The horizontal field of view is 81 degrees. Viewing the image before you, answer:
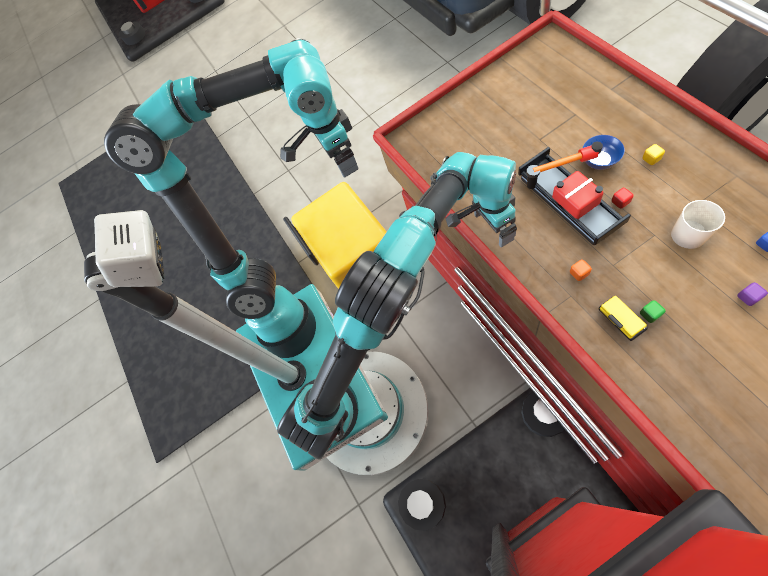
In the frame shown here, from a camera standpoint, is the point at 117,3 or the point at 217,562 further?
the point at 117,3

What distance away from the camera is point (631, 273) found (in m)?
1.17

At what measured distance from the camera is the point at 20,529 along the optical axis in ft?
7.27

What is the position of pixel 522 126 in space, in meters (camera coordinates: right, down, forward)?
(0.438, -0.511, 1.431)

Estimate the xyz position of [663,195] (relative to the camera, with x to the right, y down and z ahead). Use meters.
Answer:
(0.766, -0.253, 1.238)

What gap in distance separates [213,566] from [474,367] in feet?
4.68

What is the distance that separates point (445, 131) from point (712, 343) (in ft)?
3.16

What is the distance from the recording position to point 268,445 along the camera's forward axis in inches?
83.02

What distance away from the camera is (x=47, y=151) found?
3348 millimetres

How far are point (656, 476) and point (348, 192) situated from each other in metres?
1.71

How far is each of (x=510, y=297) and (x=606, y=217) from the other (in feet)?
1.09

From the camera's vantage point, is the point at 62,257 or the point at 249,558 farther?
the point at 62,257

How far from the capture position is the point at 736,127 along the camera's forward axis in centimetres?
123.7

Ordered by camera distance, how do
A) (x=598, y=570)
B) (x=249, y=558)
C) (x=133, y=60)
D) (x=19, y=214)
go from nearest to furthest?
1. (x=598, y=570)
2. (x=249, y=558)
3. (x=19, y=214)
4. (x=133, y=60)

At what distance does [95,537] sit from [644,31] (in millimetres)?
3895

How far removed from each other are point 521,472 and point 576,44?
1.56 metres

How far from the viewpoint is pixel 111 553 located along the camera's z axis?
207.1 centimetres

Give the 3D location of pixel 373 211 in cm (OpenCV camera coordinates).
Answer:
(-5.8, -42.3, 249.7)

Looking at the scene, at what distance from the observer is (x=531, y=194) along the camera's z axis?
1.33 meters

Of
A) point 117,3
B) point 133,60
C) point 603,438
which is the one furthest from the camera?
point 117,3

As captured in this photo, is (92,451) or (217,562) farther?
(92,451)

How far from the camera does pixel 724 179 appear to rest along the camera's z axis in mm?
1218

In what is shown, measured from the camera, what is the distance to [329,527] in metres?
1.91
